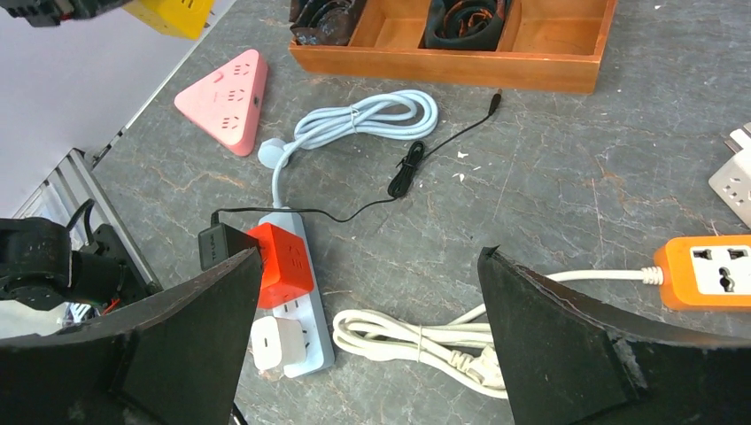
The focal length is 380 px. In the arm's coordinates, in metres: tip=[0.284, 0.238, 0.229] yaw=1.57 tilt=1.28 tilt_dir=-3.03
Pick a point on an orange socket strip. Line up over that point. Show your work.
Orange socket strip: at (702, 261)
Spot straight below the gripper: (458, 316)
Offset right in the image: about 0.177 m
Offset up in the image: about 0.027 m
Image right, in the arm's axes = (cos(yaw), sin(yaw)) = (cos(1.57), sin(1.57)) = (0.001, 1.000)
Image up, in the arm's axes = (-sin(yaw), cos(yaw)) = (-1.000, 0.001)
Move = offset right * image right + offset up * image up = 0.177 * (0.001, 1.000) + 0.027 * (-1.000, 0.001) = (-0.027, 0.177) m
Goal = tip + move = (0.284, 0.238) + (-0.027, 0.177) = (0.257, 0.415) m
Distance to move = sqrt((-0.027)^2 + 0.177^2) = 0.179 m
Lined up to begin with (within 0.02 m)? 0.179 >= 0.02, so no
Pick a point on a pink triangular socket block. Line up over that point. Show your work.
Pink triangular socket block: at (220, 102)
Spot straight below the gripper: (458, 316)
Offset right in the image: about -0.284 m
Offset up in the image: about 0.283 m
Image right, in the arm's axes = (cos(yaw), sin(yaw)) = (cos(1.57), sin(1.57)) = (0.001, 1.000)
Image up, in the arm's axes = (-sin(yaw), cos(yaw)) = (-1.000, 0.001)
Move = offset right * image right + offset up * image up = -0.284 * (0.001, 1.000) + 0.283 * (-1.000, 0.001) = (-0.283, -0.284) m
Goal = tip + move = (0.284, 0.238) + (-0.283, -0.284) = (0.001, -0.046) m
Distance to move = sqrt((-0.283)^2 + (-0.284)^2) = 0.401 m
Lined up to begin with (within 0.02 m)? 0.401 >= 0.02, so no
